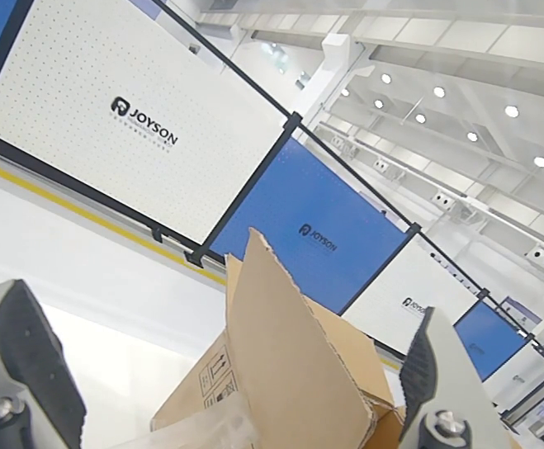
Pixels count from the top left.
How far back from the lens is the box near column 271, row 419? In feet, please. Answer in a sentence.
The estimated depth of the box near column 271, row 419 from the camera is 0.9 ft.
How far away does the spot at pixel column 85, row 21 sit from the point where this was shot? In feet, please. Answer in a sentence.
From the lens, the spot at pixel column 85, row 21 is about 6.4 ft away.
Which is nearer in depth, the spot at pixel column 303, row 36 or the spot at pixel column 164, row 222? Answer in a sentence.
The nearer to the camera, of the spot at pixel column 303, row 36 and the spot at pixel column 164, row 222, is the spot at pixel column 164, row 222.
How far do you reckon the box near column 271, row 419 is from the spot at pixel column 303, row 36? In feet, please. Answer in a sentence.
Between the box near column 271, row 419 and the spot at pixel column 303, row 36, the distance is 35.3 ft.
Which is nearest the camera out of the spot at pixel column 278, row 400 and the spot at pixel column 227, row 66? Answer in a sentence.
Looking at the spot at pixel column 278, row 400 and the spot at pixel column 227, row 66, what sits nearer the lens is the spot at pixel column 278, row 400.
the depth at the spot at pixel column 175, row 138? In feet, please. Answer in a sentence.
Relative to the camera, the spot at pixel column 175, row 138 sits at a depth of 7.7 ft.
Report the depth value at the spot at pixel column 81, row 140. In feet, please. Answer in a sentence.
The camera sees the spot at pixel column 81, row 140 at a depth of 7.0 ft.
